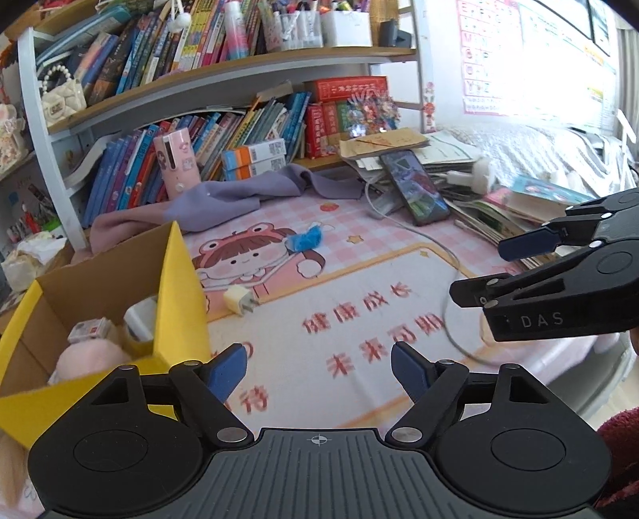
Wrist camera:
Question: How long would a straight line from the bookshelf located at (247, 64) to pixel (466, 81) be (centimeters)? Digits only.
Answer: 98.0

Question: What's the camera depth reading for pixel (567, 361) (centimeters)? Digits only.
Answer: 23.6

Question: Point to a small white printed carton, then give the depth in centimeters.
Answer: (88, 330), 26.4 cm

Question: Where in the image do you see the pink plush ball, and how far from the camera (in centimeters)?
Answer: (85, 359), 21.8 cm

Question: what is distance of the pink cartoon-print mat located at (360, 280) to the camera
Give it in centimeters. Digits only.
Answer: 38.5

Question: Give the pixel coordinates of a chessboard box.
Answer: Not in view

